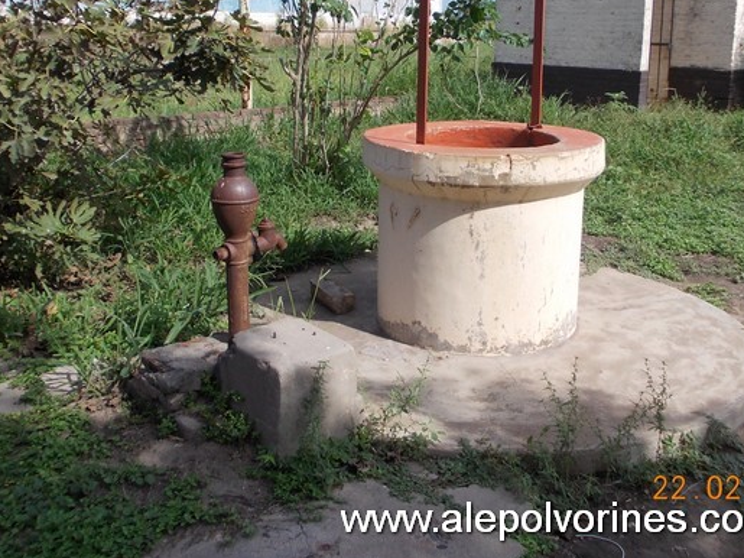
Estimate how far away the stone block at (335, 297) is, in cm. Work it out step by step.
Edge pixels: (310, 284), (354, 308)
Actual span ~ 25.5 cm
Span in the image = sqrt((354 - 310)**2 + (308 - 284)**2) = 50 px
Focal length ~ 800 px
Depth = focal length * actual span / span in the image = 800 * 25.5 / 50 = 408.0 cm
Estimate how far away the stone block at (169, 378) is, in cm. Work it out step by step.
Edge pixels: (123, 390), (226, 343)
Actual span ~ 43.6 cm
Span in the image = sqrt((226 - 123)**2 + (390 - 343)**2) = 113 px
Depth = focal length * actual span / span in the image = 800 * 43.6 / 113 = 308.7 cm
